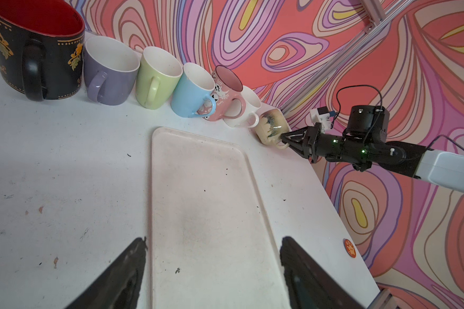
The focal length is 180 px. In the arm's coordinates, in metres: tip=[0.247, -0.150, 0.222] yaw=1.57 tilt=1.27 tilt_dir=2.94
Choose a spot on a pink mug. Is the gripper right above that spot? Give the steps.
Pink mug: pixel (228, 87)
Spot straight below the gripper: (120, 292)
Error right in the picture ≈ 0.101 m
Error up in the picture ≈ 0.361 m
Picture right, in the arm's axes = (cos(yaw), sin(yaw)) = (cos(1.57), sin(1.57)) = (0.001, 1.000)
Picture up, in the arm's axes = (-sin(yaw), cos(yaw)) = (-1.000, 0.001)
Move = error right × picture right + error up × picture up = 0.101 × (0.001, 1.000) + 0.361 × (-1.000, 0.001) = (-0.361, 0.101) m
Target = tip + move = (0.247, -0.150) + (-0.361, 0.101) = (-0.114, -0.049) m
Distance to move = √((-0.361)² + 0.101²) = 0.375 m
Lined up (within 0.02 m)? 0.375 ≥ 0.02, so no
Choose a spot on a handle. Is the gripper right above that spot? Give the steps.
Handle: pixel (97, 80)
Spot straight below the gripper: (120, 292)
Error right in the picture ≈ -0.130 m
Error up in the picture ≈ 0.240 m
Picture right, in the arm's axes = (cos(yaw), sin(yaw)) = (cos(1.57), sin(1.57)) = (0.001, 1.000)
Picture up, in the arm's axes = (-sin(yaw), cos(yaw)) = (-1.000, 0.001)
Move = error right × picture right + error up × picture up = -0.130 × (0.001, 1.000) + 0.240 × (-1.000, 0.001) = (-0.240, -0.130) m
Target = tip + move = (0.247, -0.150) + (-0.240, -0.130) = (0.007, -0.280) m
Distance to move = √((-0.240)² + (-0.130)²) = 0.273 m
Lined up (within 0.02 m)? 0.273 ≥ 0.02, so no
